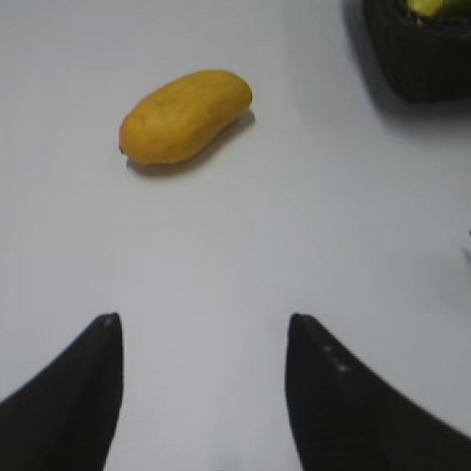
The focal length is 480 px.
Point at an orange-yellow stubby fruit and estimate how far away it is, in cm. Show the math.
Position in the image: (186, 115)
Opposite edges: (128, 156), (239, 76)
Span in pixels = sqrt((239 - 128)^2 + (156 - 76)^2) = 137 px
True span ≈ 10.8 cm
Depth = focal length * true span / span in pixels = 480 * 10.8 / 137 = 37.8 cm
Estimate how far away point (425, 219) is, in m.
0.357
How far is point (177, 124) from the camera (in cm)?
35.6
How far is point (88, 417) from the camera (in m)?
0.088
